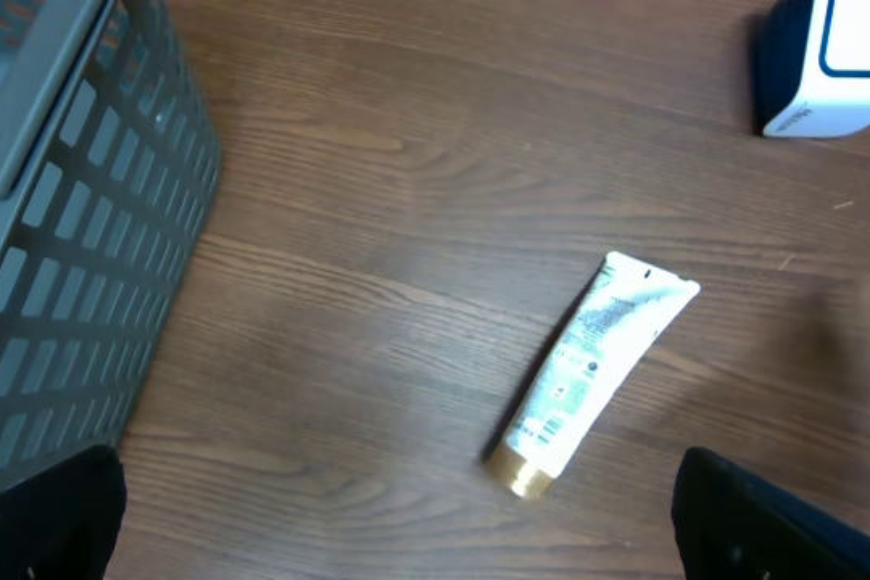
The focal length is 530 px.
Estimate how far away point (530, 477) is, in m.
0.38
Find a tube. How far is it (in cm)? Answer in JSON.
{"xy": [635, 298], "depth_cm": 41.0}
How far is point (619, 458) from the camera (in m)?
0.43
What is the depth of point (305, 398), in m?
0.43
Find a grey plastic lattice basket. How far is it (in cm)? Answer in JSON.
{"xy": [47, 142], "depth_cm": 19.0}
